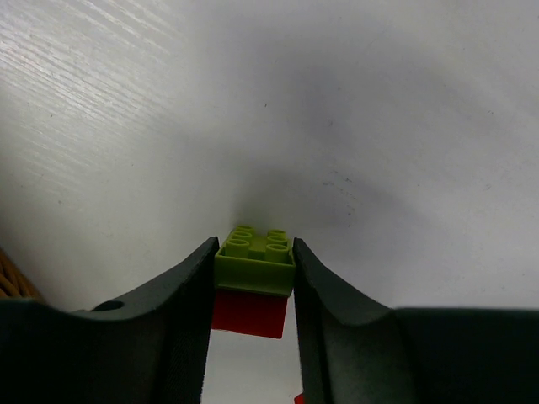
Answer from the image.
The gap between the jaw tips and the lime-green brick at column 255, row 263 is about 1.0 in.
